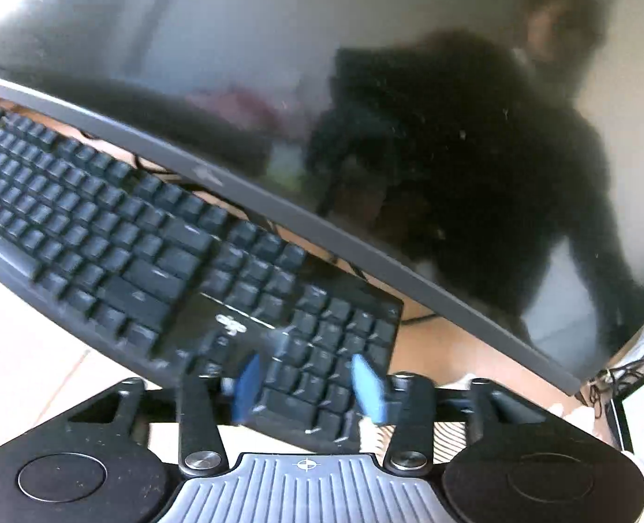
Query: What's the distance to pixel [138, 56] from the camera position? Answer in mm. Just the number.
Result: 149
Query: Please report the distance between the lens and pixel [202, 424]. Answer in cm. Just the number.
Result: 7.1
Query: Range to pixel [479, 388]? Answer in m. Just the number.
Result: 0.090
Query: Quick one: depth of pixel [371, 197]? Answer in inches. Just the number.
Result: 7.3
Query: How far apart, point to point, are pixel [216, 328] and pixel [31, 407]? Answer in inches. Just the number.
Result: 5.1
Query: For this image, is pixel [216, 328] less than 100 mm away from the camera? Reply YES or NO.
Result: NO
